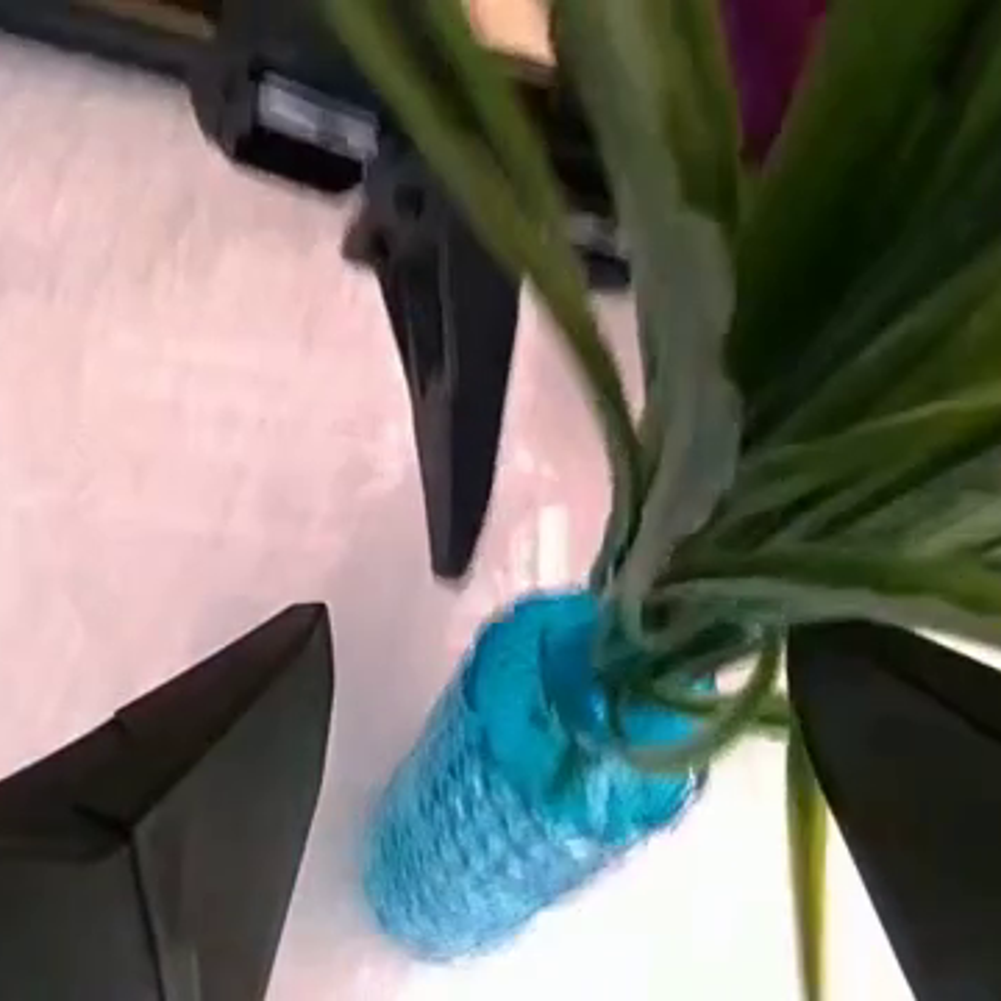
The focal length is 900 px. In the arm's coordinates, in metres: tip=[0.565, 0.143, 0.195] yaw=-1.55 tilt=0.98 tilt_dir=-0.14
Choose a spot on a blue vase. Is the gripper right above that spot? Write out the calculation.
Blue vase: at (515, 807)
Where the gripper would land: (351, 916)
Gap right in the picture ≈ 0.016 m
Gap up in the picture ≈ 0.001 m
Picture right, in the arm's axes = (cos(yaw), sin(yaw)) = (cos(-1.55), sin(-1.55)) = (0.021, -1.000)
Picture up, in the arm's axes = (-sin(yaw), cos(yaw)) = (1.000, 0.021)
Move = gap right × picture right + gap up × picture up = 0.016 × (0.021, -1.000) + 0.001 × (1.000, 0.021) = (0.001, -0.016) m
Goal = tip + move = (0.565, 0.143) + (0.001, -0.016) = (0.566, 0.127) m
Length of the move = √(0.001² + (-0.016)²) = 0.016 m
Lined up (within 0.02 m)? 0.016 < 0.02, so yes
